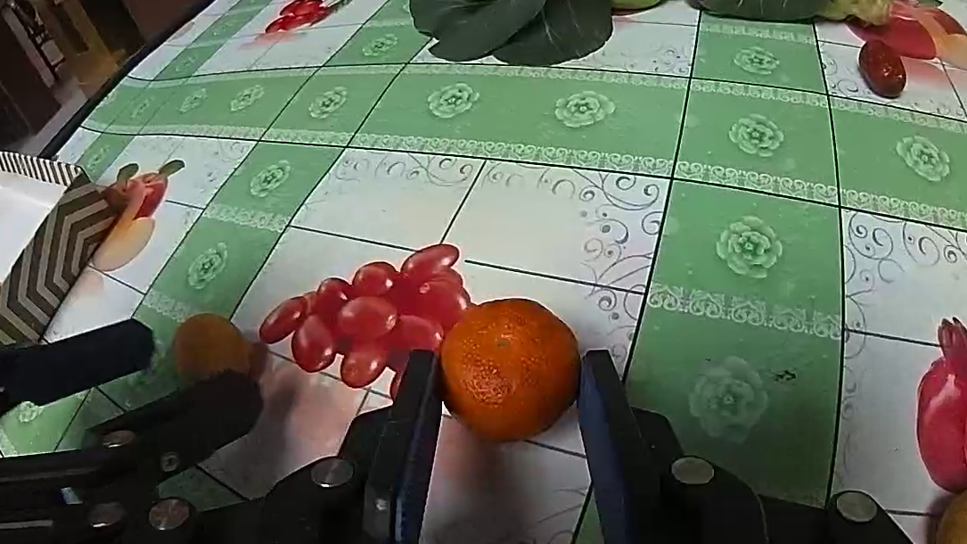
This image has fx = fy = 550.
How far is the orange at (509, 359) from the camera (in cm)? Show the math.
Actual size ~ 3.2 cm
Edge pixels: (501, 299), (521, 439)
Size in pixels = sqrt((521 - 501)**2 + (439 - 299)**2) = 141 px
Distance = focal length * actual size / size in pixels = 550 * 3.2 / 141 = 12.5 cm
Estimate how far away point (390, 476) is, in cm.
7.9
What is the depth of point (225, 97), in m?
0.30
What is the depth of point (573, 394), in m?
0.12
